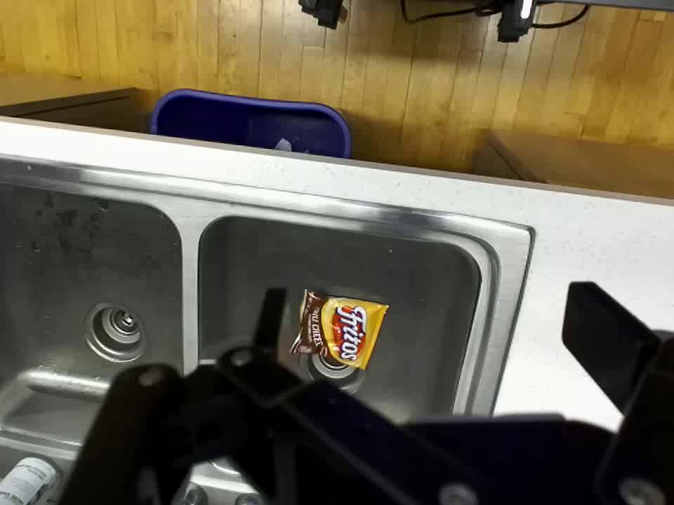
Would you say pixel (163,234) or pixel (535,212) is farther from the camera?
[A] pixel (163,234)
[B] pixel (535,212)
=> A
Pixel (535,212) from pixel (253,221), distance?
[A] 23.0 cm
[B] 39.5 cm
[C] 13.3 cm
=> B
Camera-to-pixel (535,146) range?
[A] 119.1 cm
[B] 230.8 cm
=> A
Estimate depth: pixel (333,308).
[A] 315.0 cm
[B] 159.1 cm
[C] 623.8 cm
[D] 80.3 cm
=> D
